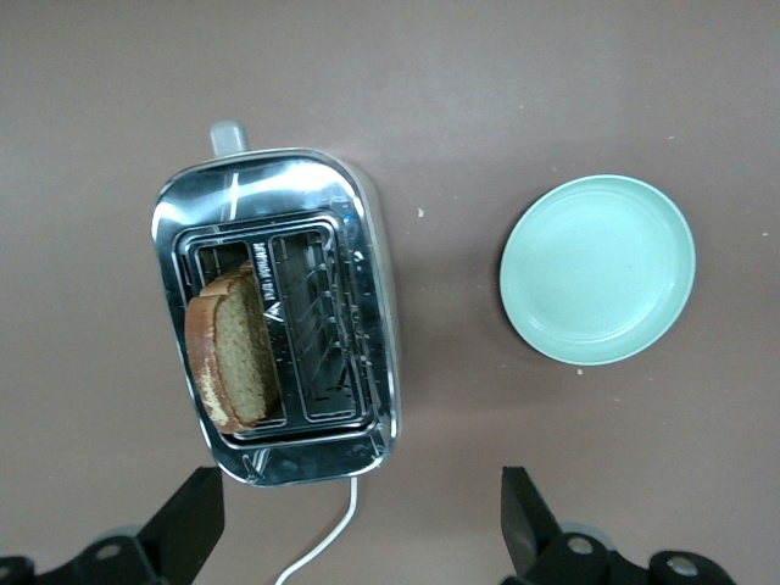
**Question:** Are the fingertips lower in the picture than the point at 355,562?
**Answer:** No.

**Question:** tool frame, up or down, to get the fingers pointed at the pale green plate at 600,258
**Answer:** The gripper should go up.

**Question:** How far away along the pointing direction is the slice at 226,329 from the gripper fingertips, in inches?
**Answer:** 5.9 inches.

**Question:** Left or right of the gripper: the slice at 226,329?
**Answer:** Left, judging by the image.

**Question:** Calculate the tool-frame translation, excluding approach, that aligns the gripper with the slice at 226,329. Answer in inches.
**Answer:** To line the gripper up with the slice at 226,329 in its own frame, it should move 4.0 inches to the left and 1.1 inches up.

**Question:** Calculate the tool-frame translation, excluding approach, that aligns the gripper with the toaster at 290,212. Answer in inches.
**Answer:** The gripper should go 2.3 inches to the left and 4.1 inches up.

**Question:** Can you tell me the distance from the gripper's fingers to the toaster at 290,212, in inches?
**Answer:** Around 7.8 inches to the toaster at 290,212.

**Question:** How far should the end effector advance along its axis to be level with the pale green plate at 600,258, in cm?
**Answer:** About 34.1 centimetres along the axis.

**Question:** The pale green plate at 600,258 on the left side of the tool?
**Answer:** no

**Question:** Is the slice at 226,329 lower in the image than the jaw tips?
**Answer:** No.

